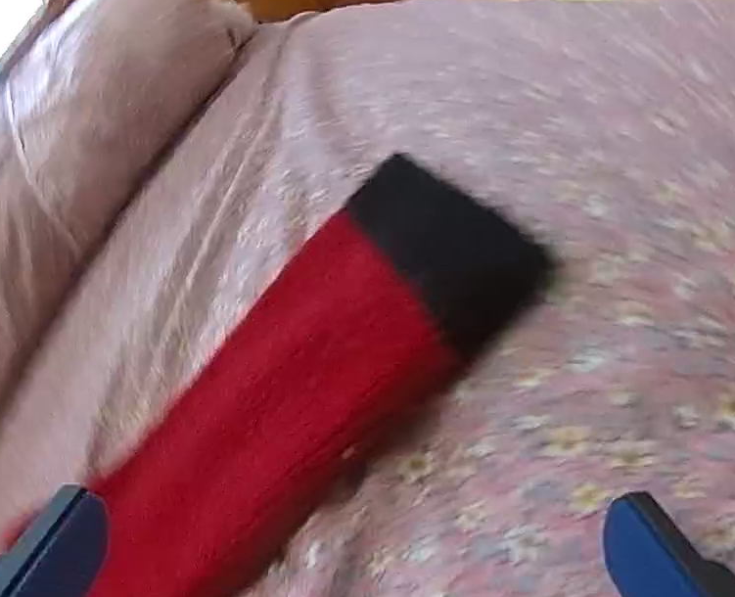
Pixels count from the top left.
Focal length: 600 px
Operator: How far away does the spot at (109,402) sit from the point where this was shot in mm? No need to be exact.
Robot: ~352 mm
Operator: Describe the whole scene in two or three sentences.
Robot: A long red piece of fabric with a black band at its end lies diagonally on a pink sheet with a floral pattern. A pinkish, pillow-like shape is at the upper left. Two blue and dark gripper fingertips show at the bottom corners, and the picture is somewhat blurred.
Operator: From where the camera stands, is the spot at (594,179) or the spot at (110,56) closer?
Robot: the spot at (594,179)
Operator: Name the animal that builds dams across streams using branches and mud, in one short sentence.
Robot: The beaver builds dams from branches and mud.
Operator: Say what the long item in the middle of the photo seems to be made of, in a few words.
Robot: Soft fabric
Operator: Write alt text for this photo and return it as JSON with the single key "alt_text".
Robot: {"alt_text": "A red piece of fabric with a black end lies on a pink floral sheet, with two blue gripper fingertips at the bottom corners."}
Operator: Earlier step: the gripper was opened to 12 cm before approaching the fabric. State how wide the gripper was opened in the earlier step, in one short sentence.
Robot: The gripper was opened to 12 cm.
